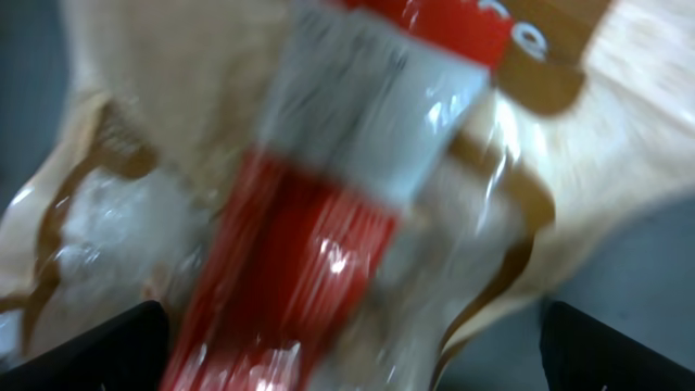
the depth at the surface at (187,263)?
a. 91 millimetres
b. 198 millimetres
a
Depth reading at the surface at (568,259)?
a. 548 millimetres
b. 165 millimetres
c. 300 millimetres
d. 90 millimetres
d
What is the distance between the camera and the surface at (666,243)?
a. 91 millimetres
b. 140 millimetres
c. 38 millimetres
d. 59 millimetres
a
